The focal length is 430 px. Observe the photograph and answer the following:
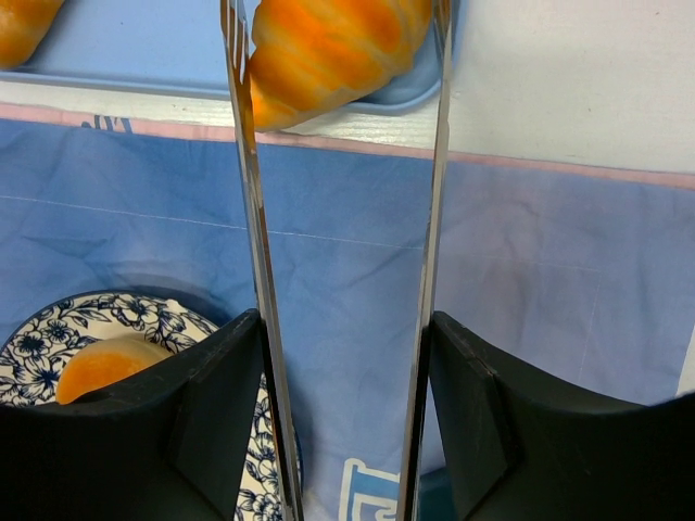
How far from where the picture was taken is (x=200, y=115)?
0.244 meters

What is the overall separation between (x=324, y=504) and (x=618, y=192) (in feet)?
0.827

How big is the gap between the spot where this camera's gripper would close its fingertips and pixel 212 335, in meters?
0.048

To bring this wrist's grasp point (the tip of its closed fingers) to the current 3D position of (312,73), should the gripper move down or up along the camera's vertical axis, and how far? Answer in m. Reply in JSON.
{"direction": "up", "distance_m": 0.103}

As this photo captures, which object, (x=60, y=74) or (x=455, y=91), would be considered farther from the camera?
(x=60, y=74)

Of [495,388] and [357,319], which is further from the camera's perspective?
[357,319]

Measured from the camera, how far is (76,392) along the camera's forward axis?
0.778 ft

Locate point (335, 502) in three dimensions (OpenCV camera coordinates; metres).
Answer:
(-0.006, 0.155, 0.271)

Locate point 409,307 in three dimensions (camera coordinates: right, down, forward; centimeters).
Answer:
(3.8, 2.8, 24.4)

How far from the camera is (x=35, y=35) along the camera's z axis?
9.31 inches

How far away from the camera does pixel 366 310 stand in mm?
248

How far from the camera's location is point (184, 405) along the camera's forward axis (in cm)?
7.6

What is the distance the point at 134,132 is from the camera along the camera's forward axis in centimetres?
25.1

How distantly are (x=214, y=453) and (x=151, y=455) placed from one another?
0.100 feet

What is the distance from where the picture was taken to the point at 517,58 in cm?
21.6

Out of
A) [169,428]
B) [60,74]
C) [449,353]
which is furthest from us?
[60,74]

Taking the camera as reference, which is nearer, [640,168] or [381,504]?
[640,168]

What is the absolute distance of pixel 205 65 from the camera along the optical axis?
238 millimetres

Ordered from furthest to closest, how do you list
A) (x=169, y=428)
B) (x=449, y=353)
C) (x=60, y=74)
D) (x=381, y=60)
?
(x=60, y=74) → (x=381, y=60) → (x=449, y=353) → (x=169, y=428)

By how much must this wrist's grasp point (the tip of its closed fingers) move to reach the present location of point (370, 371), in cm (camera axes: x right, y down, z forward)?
(1.6, 4.6, 10.4)

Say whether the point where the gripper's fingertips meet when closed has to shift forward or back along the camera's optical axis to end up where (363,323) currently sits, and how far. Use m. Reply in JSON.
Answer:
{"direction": "forward", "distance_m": 0.100}

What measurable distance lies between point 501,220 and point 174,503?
203 mm

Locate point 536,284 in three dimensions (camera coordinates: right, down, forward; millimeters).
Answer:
(105, 14, 232)

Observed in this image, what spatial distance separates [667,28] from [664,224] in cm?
9.5

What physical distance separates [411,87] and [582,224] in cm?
11.6

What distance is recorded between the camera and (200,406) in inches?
3.29

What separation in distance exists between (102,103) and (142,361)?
154 millimetres
